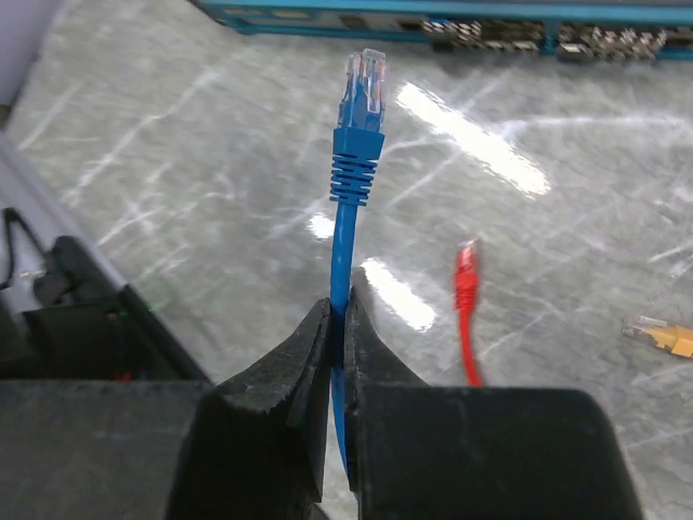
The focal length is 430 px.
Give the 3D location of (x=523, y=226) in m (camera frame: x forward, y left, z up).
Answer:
(0.237, -0.094, 0.017)

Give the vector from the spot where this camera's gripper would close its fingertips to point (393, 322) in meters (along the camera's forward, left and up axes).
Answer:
(0.117, -0.029, -0.022)

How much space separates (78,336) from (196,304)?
0.273ft

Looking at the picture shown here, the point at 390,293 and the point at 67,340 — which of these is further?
the point at 67,340

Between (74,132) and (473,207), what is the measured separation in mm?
356

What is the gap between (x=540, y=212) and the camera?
0.23 meters

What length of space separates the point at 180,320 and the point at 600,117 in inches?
12.30

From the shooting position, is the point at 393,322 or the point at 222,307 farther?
the point at 222,307

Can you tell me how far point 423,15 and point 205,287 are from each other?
0.23 metres

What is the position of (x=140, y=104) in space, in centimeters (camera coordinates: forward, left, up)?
(34.6, 17.6, 12.6)

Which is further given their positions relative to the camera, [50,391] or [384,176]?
[384,176]

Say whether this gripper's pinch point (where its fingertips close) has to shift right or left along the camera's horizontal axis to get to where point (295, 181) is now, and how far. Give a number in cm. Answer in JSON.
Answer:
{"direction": "left", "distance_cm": 3.6}

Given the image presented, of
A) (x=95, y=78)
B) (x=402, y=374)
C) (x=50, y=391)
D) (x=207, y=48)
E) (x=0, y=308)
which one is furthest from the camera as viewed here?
(x=95, y=78)

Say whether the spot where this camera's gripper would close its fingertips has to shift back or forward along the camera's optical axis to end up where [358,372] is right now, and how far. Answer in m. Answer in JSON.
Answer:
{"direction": "back", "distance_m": 0.065}

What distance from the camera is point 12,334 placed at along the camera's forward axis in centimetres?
24.8

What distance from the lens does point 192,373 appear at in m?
0.32

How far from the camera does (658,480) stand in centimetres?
21.3

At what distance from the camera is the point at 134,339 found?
34.0cm

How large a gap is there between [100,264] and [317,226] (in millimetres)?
213

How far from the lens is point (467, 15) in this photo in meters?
0.21

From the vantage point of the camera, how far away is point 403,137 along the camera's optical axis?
263mm

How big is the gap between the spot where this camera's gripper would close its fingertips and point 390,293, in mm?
121

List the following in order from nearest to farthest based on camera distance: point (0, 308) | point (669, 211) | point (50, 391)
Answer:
point (50, 391), point (669, 211), point (0, 308)

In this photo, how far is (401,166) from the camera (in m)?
0.26

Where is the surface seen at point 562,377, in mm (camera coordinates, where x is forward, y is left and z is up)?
(230, -113, -65)

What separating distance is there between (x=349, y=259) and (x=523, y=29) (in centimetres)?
16.3

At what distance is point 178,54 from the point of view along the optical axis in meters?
0.33
